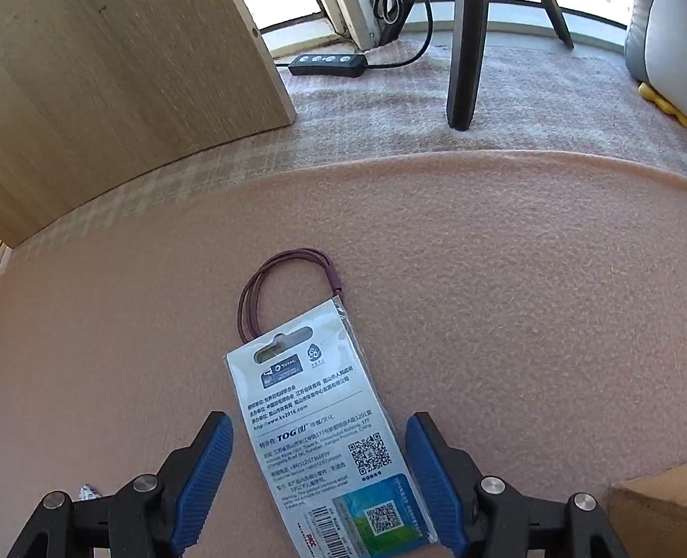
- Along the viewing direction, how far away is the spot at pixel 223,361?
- The depth is 0.152 meters.
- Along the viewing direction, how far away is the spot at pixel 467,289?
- The depth is 0.136 meters.
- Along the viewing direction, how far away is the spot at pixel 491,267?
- The depth is 0.137 meters.
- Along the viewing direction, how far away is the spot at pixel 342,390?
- The depth is 0.124 meters.
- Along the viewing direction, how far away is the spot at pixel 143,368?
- The depth is 0.165 meters.
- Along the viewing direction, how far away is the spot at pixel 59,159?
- The depth is 0.232 meters.
